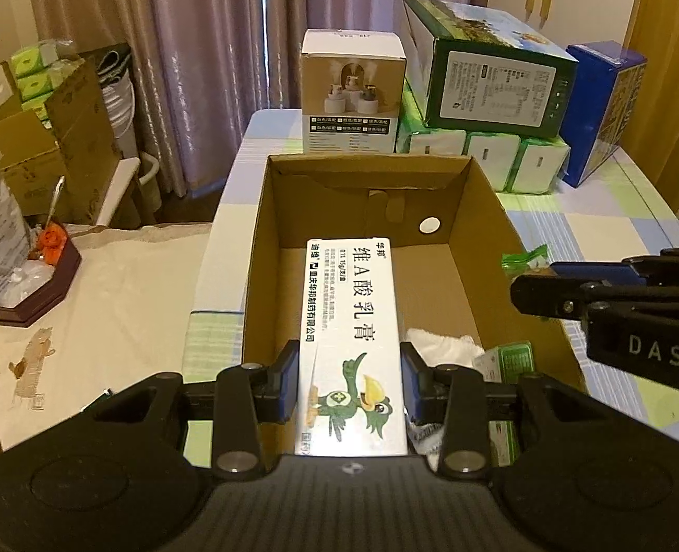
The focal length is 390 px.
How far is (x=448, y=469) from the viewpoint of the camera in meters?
0.060

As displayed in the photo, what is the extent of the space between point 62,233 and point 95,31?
40.15 inches

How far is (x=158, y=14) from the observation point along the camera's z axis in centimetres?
110.1

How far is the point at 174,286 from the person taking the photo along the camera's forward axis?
766 mm

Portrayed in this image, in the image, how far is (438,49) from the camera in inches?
15.46

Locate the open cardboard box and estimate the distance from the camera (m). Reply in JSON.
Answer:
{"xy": [488, 232], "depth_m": 0.355}

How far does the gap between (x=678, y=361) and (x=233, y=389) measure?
123 millimetres

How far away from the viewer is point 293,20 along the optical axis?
119.1cm

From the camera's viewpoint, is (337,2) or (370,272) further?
(337,2)

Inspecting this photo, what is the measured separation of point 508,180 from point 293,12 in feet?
3.636

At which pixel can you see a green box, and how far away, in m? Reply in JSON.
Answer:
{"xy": [493, 70], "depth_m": 0.408}

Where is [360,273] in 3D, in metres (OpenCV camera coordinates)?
(0.009, -0.001, 0.165)

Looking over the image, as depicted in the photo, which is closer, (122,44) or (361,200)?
(361,200)

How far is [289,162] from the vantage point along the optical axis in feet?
1.207

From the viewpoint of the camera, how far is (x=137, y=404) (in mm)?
83

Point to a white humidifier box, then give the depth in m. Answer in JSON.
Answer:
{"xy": [352, 91], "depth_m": 0.466}

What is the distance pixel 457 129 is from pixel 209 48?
1.260 metres

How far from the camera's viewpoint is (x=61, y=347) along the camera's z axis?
65.4 cm

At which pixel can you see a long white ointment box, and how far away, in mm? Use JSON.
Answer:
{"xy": [349, 321], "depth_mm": 151}

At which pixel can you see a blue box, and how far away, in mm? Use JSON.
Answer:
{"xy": [603, 107], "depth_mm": 447}

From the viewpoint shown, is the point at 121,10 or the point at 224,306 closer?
the point at 224,306

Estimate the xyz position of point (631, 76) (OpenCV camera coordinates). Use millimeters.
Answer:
(505, -339, 467)
